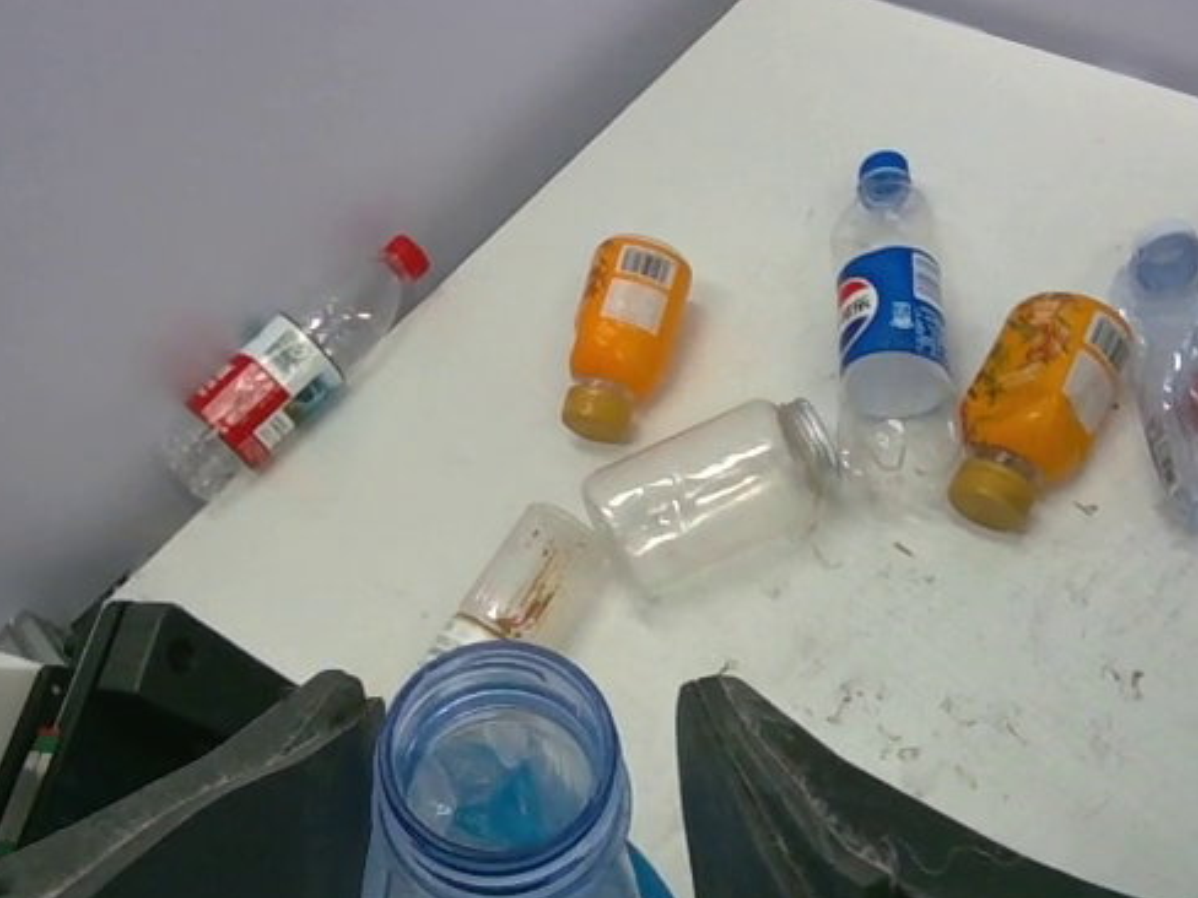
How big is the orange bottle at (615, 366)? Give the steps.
Actual size ~ 12.4 cm
Endpoints: (596, 441), (650, 239)
Size in pixels = sqrt((650 - 596)**2 + (441 - 239)**2) = 209 px
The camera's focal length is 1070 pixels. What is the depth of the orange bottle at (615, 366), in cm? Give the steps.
Depth = focal length * actual size / size in pixels = 1070 * 12.4 / 209 = 63.5 cm
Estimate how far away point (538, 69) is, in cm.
78.0
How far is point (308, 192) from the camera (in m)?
0.71
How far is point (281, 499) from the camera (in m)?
0.72
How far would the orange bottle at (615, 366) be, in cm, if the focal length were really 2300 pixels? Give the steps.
Depth = focal length * actual size / size in pixels = 2300 * 12.4 / 209 = 136.5 cm
